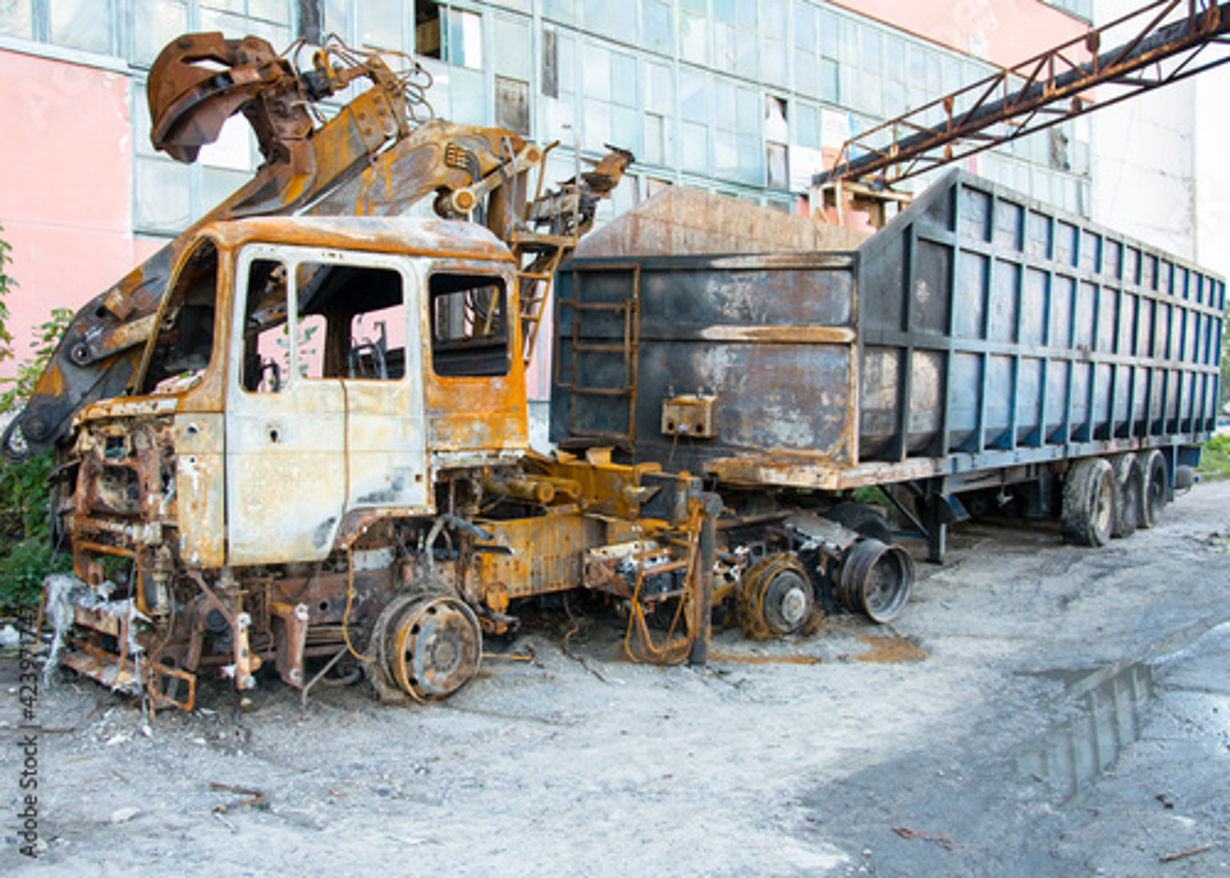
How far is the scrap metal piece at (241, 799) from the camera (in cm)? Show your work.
Endpoints: (212, 807), (270, 807)
True size ~ 23.1 cm
Apparent size = 270 - 212 = 58 px
Focal length ~ 950 px
Distance from the camera = focal length * true size / apparent size = 950 * 23.1 / 58 = 378.4 cm
